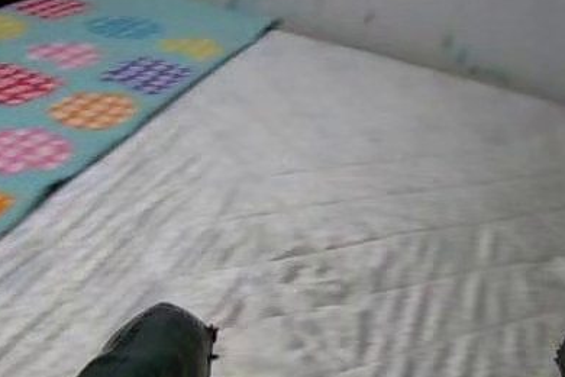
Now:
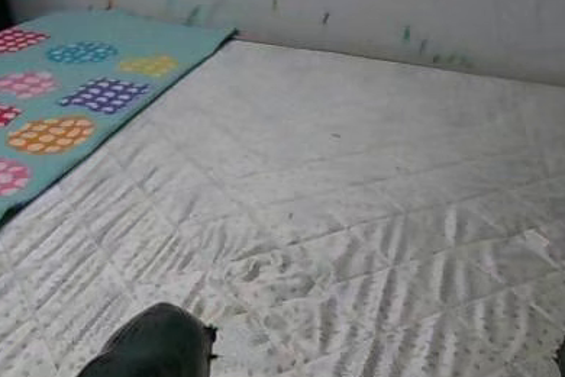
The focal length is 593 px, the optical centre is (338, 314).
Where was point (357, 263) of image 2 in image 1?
[392, 275]
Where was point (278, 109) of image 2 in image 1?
[318, 107]
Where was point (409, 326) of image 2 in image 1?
[442, 345]
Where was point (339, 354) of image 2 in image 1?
[374, 367]
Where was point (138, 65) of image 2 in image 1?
[180, 46]
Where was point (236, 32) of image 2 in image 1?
[278, 22]
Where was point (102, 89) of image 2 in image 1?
[144, 67]
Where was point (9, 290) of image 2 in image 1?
[51, 268]
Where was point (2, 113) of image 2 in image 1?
[44, 83]
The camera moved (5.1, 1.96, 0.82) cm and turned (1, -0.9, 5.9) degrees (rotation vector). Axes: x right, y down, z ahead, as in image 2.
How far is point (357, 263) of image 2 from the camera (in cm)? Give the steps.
Same point in image 1: (392, 275)
Lens distortion: small
With the camera's turn undone = (392, 275) rotated by (-1, 0.9, -5.9) degrees = (398, 279)
Parallax in x = 398 - 357 = 41 px
Pixels from centre = 398 - 338 = 60 px
Depth = (focal length * move right - pixels from centre * move ahead) / parallax = (593 * 5.1 - 60 * 0.82) / 41 = (3024.3 - 49.2) / 41 = 2975.1 / 41 = 72.6 cm
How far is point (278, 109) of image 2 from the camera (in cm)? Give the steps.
Same point in image 1: (318, 107)
Lens distortion: small
With the camera's turn undone = (318, 107) rotated by (-1, 0.9, -5.9) degrees = (307, 121)
Parallax in x = 307 - 278 = 29 px
Pixels from centre = 307 - 338 = -31 px
Depth = (focal length * move right - pixels from centre * move ahead) / parallax = (593 * 5.1 - (-31) * 0.82) / 29 = (3024.3 - (-25.42)) / 29 = 3049.72 / 29 = 105.2 cm
